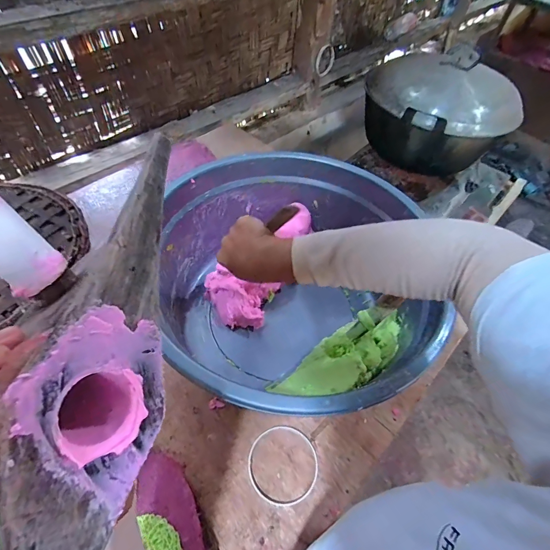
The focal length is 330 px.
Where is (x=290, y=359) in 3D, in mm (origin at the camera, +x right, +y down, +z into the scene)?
(25, 135, 523)

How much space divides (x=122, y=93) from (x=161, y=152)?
29.36 inches

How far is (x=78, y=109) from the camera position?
0.733m

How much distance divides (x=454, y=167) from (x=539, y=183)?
66.90 inches

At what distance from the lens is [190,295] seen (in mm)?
563

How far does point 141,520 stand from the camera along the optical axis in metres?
0.369

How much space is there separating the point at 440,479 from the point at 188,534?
124.6cm

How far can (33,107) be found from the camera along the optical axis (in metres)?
0.680

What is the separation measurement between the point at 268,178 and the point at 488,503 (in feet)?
1.623

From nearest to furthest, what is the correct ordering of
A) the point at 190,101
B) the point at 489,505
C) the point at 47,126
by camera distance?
1. the point at 489,505
2. the point at 47,126
3. the point at 190,101

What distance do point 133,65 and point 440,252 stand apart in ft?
2.692

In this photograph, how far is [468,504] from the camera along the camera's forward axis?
0.223 meters

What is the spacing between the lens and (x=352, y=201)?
55.5 cm

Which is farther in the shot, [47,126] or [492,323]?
[47,126]

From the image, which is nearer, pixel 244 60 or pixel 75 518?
pixel 75 518

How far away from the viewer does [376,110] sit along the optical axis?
943 millimetres

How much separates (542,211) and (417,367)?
2495 millimetres

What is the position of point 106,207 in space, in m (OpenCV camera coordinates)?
(-0.345, -0.138, 0.670)

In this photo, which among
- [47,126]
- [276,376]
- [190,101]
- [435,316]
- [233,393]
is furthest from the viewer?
[190,101]

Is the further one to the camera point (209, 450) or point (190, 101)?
point (190, 101)

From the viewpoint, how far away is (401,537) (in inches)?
9.67

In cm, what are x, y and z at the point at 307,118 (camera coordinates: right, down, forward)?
(11.7, -55.5, 116.7)

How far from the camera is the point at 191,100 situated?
0.928 m
